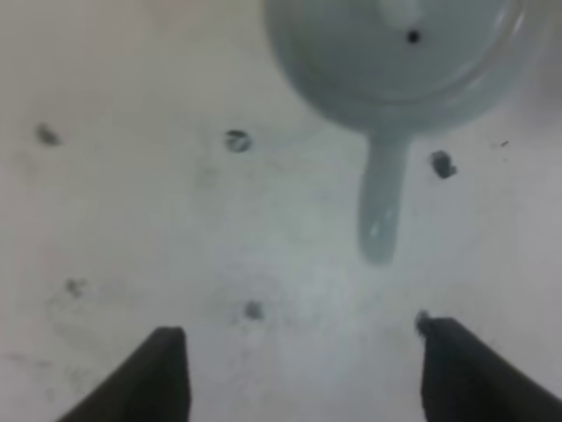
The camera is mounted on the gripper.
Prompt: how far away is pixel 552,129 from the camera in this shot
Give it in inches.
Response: Roughly 6.8 inches from the viewpoint.

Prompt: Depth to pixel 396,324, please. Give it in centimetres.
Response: I'd estimate 20.8 centimetres.

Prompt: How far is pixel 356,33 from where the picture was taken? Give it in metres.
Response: About 0.181 metres from the camera.

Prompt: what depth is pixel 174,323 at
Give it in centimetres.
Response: Roughly 23.6 centimetres from the viewpoint.

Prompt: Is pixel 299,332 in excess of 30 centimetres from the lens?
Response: no

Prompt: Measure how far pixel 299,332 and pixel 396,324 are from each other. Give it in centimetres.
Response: They're about 4.0 centimetres apart.

